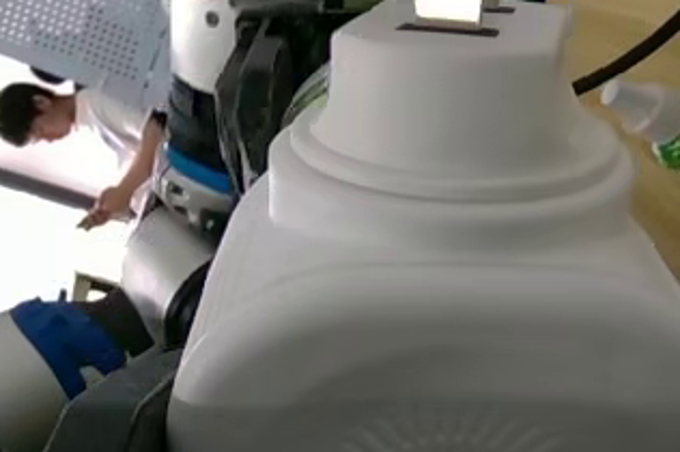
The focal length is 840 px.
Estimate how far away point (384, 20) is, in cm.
8.5
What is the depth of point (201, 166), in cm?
34.6
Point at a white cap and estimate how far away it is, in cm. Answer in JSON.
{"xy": [655, 113], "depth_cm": 40.9}
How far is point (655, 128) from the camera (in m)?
0.414
